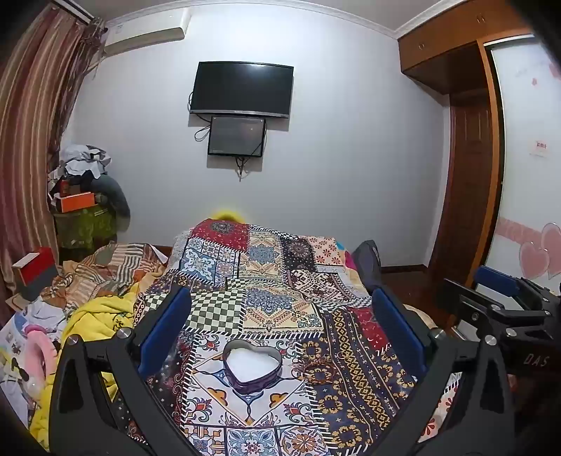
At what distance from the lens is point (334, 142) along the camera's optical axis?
1.57m

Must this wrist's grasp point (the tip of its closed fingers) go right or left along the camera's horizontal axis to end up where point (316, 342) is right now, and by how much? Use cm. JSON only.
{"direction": "right", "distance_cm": 7.0}

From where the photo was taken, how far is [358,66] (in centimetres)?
140.6

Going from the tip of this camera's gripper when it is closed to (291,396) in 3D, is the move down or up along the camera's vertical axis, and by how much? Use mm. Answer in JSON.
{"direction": "down", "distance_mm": 234}

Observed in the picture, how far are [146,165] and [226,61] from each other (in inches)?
39.97

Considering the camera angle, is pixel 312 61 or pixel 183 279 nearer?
pixel 183 279

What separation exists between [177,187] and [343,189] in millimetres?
1319

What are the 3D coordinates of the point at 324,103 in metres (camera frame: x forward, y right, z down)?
(1.477, 0.337, -0.966)

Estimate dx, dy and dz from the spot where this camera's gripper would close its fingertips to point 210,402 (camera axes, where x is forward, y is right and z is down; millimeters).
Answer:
(92, -103, 223)

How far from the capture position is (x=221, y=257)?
782mm

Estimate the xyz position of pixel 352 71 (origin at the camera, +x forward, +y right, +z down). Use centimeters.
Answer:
(141.9, 60.4, -131.6)

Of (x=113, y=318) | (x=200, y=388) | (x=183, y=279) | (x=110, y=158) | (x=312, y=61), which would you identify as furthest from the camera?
(x=312, y=61)

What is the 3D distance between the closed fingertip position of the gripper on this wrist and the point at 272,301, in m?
0.38

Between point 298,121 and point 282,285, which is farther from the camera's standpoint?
point 298,121

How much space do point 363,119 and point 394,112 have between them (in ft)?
1.22

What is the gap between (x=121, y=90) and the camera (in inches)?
46.36

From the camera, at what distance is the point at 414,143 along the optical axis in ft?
5.45

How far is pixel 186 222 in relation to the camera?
5.219 feet

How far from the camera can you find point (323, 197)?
1.69 m

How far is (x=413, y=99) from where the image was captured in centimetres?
154.4

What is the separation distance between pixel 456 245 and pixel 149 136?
2907 mm

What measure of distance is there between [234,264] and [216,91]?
49.79 inches

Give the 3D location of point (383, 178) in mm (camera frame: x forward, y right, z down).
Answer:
(1708, 891, -421)

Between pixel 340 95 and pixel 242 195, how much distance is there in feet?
3.74

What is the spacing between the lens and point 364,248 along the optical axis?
173.1 centimetres

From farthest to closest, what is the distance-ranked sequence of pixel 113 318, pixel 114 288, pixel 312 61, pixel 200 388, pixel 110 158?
pixel 312 61
pixel 110 158
pixel 114 288
pixel 113 318
pixel 200 388

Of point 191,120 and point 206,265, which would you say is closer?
point 206,265
